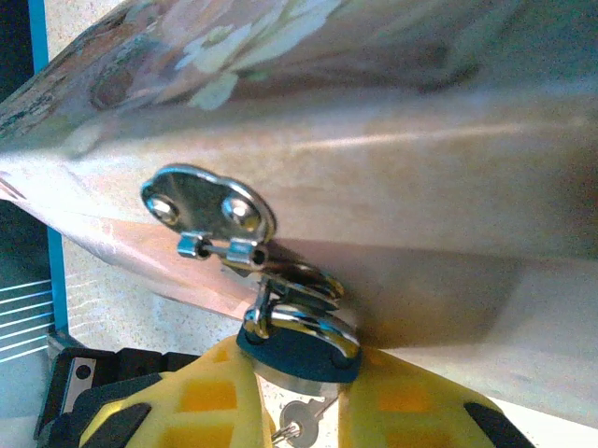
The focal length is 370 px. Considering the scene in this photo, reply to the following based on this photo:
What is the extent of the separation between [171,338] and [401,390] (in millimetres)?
352

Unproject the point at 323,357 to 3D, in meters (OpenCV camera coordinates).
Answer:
(0.005, 0.026, 0.074)

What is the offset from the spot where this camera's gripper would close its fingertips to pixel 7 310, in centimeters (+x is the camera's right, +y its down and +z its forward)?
(-43.9, 8.9, 44.7)

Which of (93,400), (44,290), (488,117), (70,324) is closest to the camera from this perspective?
(488,117)

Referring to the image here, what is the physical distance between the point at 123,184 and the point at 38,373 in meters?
0.695

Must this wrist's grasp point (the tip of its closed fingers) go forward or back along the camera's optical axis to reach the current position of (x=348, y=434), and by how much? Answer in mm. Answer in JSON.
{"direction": "back", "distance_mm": 33}

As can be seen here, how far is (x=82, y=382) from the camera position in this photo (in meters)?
0.155

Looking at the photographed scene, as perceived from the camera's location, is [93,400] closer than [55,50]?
Yes

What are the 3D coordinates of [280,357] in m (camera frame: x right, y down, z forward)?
(-0.004, 0.026, 0.073)

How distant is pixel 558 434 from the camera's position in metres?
0.180

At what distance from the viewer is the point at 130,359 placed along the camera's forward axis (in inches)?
6.65

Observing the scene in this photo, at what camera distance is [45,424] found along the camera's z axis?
0.142m

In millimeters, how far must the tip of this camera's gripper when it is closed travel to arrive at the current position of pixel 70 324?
565

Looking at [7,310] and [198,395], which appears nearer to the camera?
[198,395]

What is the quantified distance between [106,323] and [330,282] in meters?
0.479

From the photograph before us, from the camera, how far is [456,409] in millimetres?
61

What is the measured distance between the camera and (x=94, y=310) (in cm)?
47.6

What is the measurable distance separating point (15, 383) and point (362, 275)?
715 mm

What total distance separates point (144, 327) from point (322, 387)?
1.267 ft

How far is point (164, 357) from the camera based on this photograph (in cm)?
17.6

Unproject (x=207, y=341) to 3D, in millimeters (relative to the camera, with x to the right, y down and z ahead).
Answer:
(-86, 105, 339)

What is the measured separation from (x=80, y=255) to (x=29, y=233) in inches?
5.56

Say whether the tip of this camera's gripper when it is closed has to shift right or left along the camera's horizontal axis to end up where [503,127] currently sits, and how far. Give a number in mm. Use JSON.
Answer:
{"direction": "right", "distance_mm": 17}

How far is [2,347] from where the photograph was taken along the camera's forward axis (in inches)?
21.35

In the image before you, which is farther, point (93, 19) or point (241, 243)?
point (93, 19)

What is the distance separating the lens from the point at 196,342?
350 mm

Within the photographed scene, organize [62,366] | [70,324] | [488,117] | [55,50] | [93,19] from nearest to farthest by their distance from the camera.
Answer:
[488,117]
[62,366]
[93,19]
[55,50]
[70,324]
